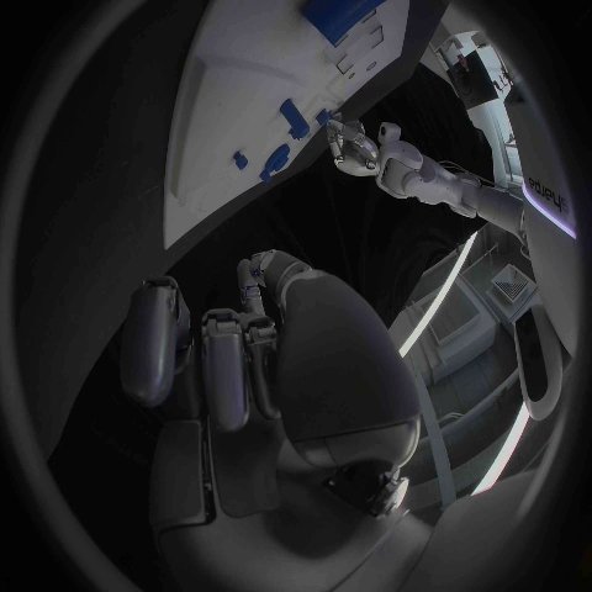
Input: Is pixel column 228, row 197 more in the foreground than pixel column 186, row 207?
Output: No.
Input: Pixel column 206, row 185 is it farther from camera than pixel column 191, row 141?
Output: Yes.
Input: Would you say pixel column 204, row 125 is behind pixel column 237, row 204, depth-wise, from the camera's view?
Output: No.
Input: How far away from the viewer does pixel column 315, row 115 sit, in centimetres? No need to be exact. Spell it out.
Output: Twenty-three centimetres.
Input: how far between pixel column 237, row 204 and pixel column 204, row 125
Answer in centimetres. No need to be exact. Spell it out.
Output: Thirty-one centimetres.
